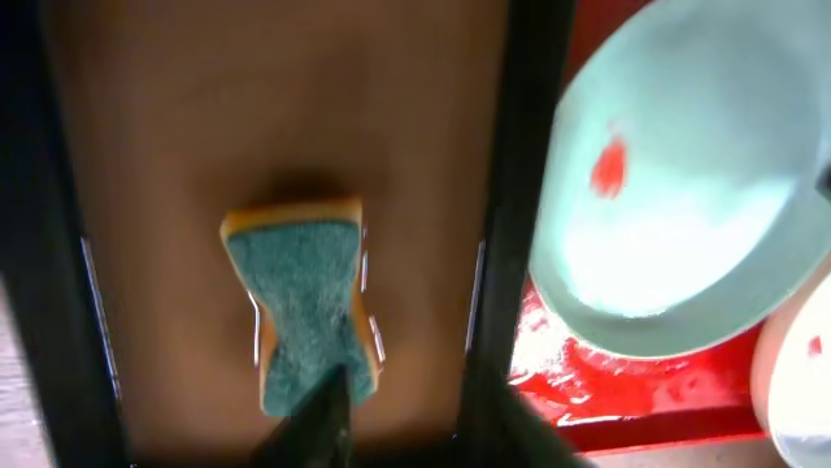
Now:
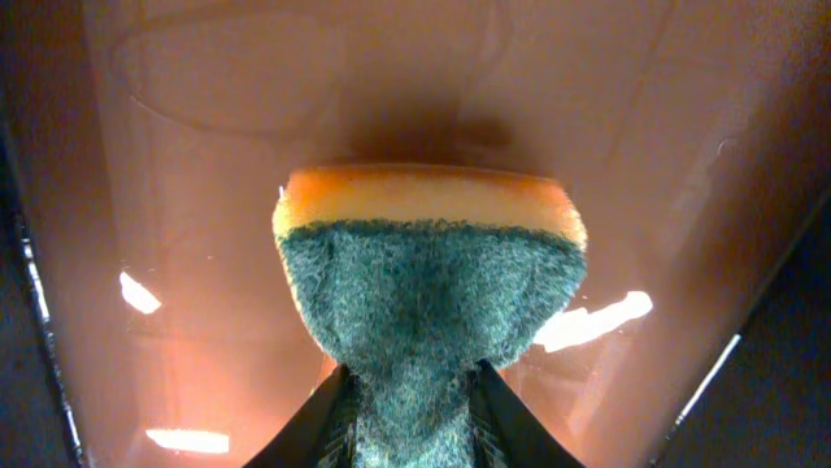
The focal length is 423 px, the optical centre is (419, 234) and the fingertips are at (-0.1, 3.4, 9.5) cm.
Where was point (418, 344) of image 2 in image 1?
[293, 277]
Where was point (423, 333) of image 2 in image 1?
[294, 271]
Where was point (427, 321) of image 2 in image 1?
[295, 265]
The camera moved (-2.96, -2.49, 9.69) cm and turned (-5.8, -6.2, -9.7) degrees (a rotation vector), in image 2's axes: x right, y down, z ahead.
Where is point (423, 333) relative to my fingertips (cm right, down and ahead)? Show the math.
In image 1: (294, 271)
Lens distortion: small
Without the rotation = (294, 271) rotated by (5.8, 6.2, 9.7) degrees = (342, 211)
Shift in y = 211 − 333 = -122 px
Pixels from centre = 211 − 234 = -23 px
Depth = (focal length × move down − pixels from centre × move ahead) / shift = (423 × (-2.49) − (-23) × 9.69) / (-122) = (-1053.27 − (-222.87)) / (-122) = -830.4 / (-122) = 6.8 cm
Right of the camera = (x − centre x) × depth / focal length = (423 − 419) × 6.8 / 423 = 0.1 cm
Down from the camera = (y − centre y) × depth / focal length = (333 − 234) × 6.8 / 423 = 1.6 cm
From the fingertips = (right, down, depth) − fingertips = (0.1, 1.6, 6.8) − (-0.1, 3.4, 9.5) = (0.2, -1.8, -2.7) cm
Would the fingertips close on that exact spot? no
